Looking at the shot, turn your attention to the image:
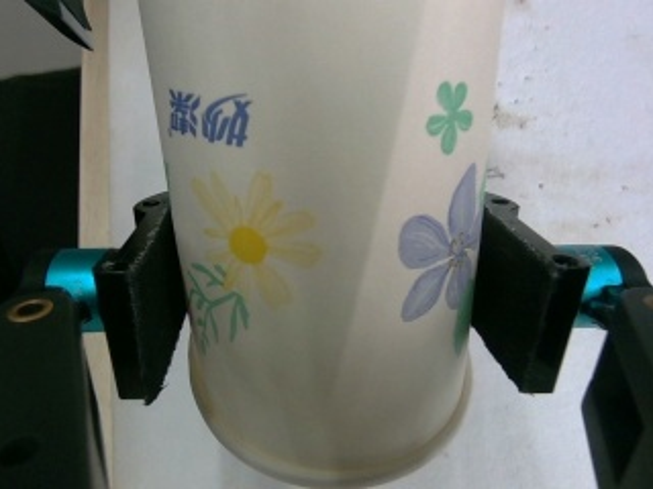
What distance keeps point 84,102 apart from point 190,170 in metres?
0.15

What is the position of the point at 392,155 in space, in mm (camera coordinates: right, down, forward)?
(10, -13, 68)

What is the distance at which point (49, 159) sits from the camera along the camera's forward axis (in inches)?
11.50

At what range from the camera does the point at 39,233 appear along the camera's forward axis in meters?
0.28

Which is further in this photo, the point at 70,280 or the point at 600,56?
the point at 600,56

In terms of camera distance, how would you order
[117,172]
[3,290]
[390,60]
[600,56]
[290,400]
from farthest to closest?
[3,290], [600,56], [117,172], [290,400], [390,60]

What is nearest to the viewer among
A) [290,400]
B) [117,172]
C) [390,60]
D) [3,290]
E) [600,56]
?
[390,60]

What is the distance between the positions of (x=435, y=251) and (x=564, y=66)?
7.82 inches

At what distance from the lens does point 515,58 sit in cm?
22.5

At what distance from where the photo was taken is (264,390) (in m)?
0.08

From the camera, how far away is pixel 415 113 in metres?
0.07

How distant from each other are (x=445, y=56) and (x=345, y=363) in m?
0.05

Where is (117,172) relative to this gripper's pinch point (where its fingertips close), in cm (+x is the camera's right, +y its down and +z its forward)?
(-8.5, -3.6, 6.3)

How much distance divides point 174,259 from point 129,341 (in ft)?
0.07

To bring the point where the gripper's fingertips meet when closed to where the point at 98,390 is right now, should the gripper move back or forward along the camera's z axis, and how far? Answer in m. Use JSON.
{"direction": "forward", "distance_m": 0.034}

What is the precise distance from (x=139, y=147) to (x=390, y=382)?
0.490ft

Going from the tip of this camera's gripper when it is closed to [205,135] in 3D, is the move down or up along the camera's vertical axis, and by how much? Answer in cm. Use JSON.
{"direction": "up", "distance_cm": 2.3}

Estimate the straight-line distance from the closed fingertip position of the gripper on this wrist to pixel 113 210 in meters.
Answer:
0.10

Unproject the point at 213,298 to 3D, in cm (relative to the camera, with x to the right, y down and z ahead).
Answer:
(-2.1, 1.0, 8.0)

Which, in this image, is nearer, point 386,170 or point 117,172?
point 386,170

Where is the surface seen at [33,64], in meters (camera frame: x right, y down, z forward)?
(-0.640, -0.396, 0.909)

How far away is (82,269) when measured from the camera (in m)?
0.07

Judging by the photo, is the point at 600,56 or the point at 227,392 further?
the point at 600,56

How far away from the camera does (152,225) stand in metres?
0.09

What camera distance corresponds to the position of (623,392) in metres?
0.07

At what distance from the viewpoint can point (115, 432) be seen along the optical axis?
0.468 feet

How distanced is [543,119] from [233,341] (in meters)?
0.19
